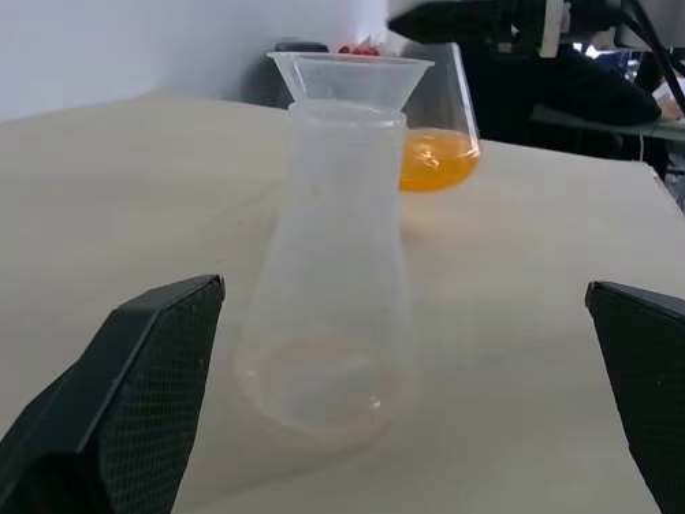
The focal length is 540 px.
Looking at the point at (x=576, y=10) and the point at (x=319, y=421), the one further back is the point at (x=576, y=10).
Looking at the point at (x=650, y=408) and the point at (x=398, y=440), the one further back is the point at (x=398, y=440).
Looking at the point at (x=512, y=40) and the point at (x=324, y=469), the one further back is the point at (x=512, y=40).
